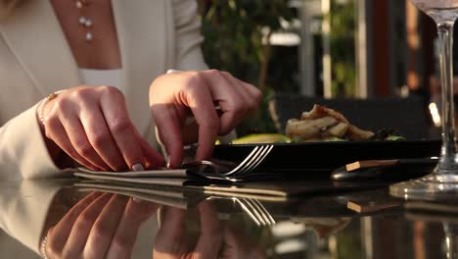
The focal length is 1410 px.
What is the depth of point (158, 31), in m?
2.760
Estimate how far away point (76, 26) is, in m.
2.703
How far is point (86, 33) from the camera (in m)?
2.706
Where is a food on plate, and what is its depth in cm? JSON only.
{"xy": [331, 128], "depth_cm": 184.8}
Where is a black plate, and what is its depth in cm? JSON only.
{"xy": [329, 154], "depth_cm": 167.0}
